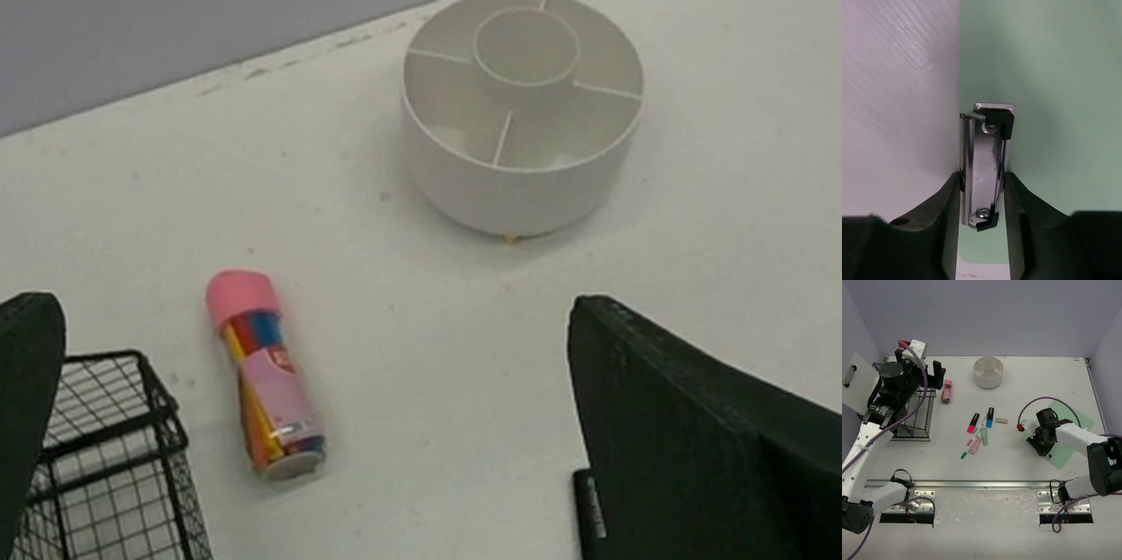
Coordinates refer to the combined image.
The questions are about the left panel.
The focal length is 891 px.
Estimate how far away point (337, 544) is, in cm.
48.2
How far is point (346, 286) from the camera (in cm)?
57.0
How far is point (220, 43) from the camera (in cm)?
66.3
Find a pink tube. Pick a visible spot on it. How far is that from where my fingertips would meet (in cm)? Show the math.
Where the fingertips would meet: at (314, 311), depth ~ 14.9 cm
Pink tube: at (266, 388), depth ~ 48.9 cm
Forward = object depth - fingertip depth = 48.9 - 14.9 = 34.0 cm
Right of the fingertips ~ -4.0 cm
Down from the fingertips ~ 8.0 cm
Distance = sqrt(forward**2 + right**2 + down**2) = sqrt(34.0**2 + (-4.0)**2 + 8.0**2) = 35.2 cm
